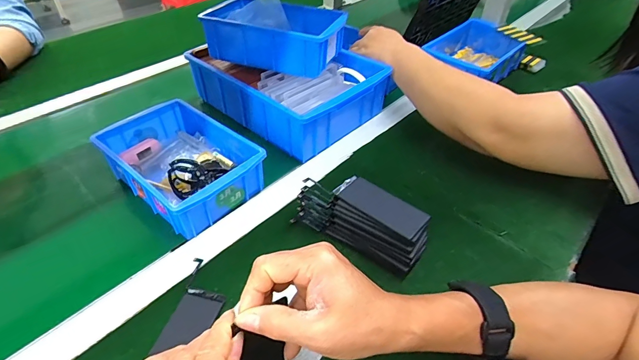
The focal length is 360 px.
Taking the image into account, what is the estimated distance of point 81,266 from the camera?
0.493 m

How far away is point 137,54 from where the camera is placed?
2.712 feet

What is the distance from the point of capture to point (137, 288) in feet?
1.228

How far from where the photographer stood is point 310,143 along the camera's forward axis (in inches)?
20.00

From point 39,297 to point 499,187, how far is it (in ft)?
2.046

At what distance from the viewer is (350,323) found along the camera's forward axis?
0.229 m

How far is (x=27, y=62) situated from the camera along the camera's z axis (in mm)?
769

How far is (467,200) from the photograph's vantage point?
475 mm

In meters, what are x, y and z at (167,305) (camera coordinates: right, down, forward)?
(-0.152, 0.125, 0.361)

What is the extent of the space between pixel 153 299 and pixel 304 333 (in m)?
0.211

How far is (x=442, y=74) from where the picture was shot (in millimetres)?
518

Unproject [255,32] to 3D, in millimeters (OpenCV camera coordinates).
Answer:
(-92, -210, 515)

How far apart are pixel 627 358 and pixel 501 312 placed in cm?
11.1

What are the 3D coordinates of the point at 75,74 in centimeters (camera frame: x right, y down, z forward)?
(-51.4, -22.3, 76.1)

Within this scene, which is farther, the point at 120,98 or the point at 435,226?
the point at 120,98

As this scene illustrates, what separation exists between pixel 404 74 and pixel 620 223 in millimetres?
355

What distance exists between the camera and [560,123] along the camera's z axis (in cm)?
40.9

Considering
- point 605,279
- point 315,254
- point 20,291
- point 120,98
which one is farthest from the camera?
point 120,98

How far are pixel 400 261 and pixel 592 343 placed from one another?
0.542ft

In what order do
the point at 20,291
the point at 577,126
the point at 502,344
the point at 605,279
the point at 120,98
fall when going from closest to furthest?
the point at 502,344, the point at 577,126, the point at 20,291, the point at 605,279, the point at 120,98

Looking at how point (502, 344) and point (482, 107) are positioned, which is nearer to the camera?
point (502, 344)

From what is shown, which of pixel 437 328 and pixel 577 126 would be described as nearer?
pixel 437 328

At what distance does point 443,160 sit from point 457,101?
8.5 cm
